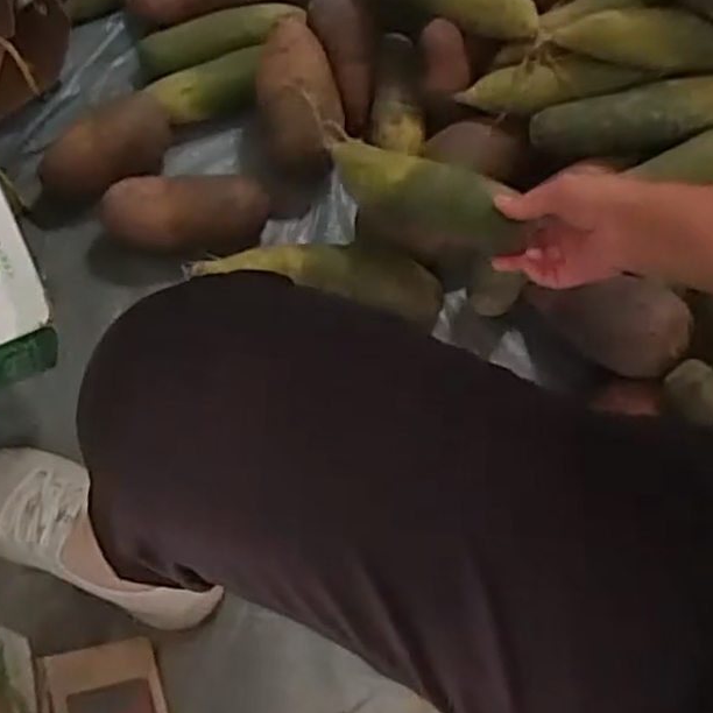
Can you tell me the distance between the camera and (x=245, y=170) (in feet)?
2.727

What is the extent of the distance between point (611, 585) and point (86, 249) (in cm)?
58.7

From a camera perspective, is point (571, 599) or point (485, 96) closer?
point (571, 599)

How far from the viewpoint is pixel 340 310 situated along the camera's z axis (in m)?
0.342

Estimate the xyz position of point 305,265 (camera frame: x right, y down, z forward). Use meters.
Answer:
(-0.045, -0.079, 0.716)

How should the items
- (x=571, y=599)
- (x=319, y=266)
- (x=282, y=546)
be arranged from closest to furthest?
1. (x=282, y=546)
2. (x=571, y=599)
3. (x=319, y=266)

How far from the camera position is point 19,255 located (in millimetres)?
560

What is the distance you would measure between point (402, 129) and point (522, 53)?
13.3 centimetres

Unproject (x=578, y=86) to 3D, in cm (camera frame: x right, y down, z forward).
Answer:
(20.5, -25.4, 80.6)

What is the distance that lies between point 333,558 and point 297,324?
0.294ft

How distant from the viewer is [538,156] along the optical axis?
32.23 inches

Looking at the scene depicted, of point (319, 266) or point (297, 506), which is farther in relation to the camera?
point (319, 266)

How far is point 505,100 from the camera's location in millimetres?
815

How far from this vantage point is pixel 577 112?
80.5 centimetres

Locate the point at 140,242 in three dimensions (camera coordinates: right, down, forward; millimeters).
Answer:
(-202, -107, 763)

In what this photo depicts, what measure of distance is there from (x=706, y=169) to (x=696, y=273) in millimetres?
273

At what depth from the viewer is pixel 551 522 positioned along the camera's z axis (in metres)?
0.363

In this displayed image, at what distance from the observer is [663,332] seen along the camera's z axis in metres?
0.722

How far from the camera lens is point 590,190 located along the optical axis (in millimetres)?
596

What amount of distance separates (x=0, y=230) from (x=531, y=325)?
488 millimetres

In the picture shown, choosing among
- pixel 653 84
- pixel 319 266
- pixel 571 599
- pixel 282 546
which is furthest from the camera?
pixel 653 84

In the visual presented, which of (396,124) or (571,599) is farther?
(396,124)

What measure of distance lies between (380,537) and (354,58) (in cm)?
66.2
